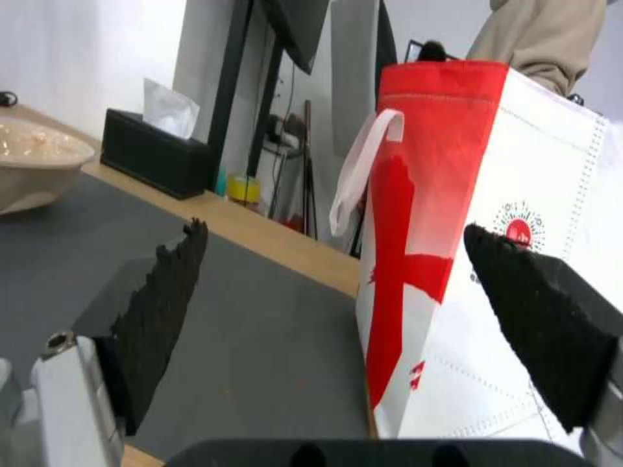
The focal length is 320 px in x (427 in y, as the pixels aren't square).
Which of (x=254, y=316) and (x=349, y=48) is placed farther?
(x=349, y=48)

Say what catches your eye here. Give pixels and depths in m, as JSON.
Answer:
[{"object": "bag", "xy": [519, 194], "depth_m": 0.266}]

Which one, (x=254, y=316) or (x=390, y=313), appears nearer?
(x=390, y=313)

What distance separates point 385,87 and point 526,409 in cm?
28.2

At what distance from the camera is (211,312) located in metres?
0.424

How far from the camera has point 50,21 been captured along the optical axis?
83.0cm

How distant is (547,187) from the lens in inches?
10.35

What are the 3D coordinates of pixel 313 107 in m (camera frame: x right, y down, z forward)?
(-0.001, -0.853, 2.846)

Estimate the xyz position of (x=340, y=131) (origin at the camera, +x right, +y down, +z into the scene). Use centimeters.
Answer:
(17.5, -49.1, 202.9)

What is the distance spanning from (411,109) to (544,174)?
12.2cm

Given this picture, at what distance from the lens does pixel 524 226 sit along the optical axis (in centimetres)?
26.8

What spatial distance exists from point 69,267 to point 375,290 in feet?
1.199

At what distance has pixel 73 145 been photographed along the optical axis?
1.600ft

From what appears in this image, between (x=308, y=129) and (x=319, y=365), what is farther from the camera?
(x=308, y=129)

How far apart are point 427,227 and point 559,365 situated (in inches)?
8.51

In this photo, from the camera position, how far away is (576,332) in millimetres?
77

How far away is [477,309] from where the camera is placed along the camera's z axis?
281mm

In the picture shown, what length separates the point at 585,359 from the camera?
7.5cm
